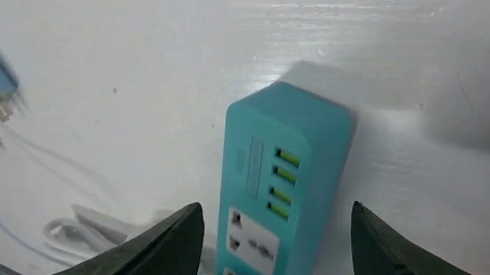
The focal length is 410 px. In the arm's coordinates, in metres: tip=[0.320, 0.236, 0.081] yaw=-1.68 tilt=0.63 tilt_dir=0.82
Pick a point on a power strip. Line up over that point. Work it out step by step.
Power strip: pixel (287, 134)
Where the gripper would land: (311, 178)
Gap right in the picture ≈ -0.010 m
Gap up in the picture ≈ 0.019 m
Picture right, in the arm's axes = (cos(yaw), sin(yaw)) = (cos(-1.68), sin(-1.68)) = (-0.109, -0.994)
Picture up, in the arm's axes = (-sin(yaw), cos(yaw)) = (0.994, -0.109)
Move = gap right × picture right + gap up × picture up = -0.010 × (-0.109, -0.994) + 0.019 × (0.994, -0.109) = (0.020, 0.008) m
New position = tip + move = (0.320, 0.236) + (0.020, 0.008) = (0.340, 0.244) m
Distance to move = √(0.020² + 0.008²) = 0.022 m
Lined up before the move (within 0.02 m)? 0.022 ≥ 0.02, so no
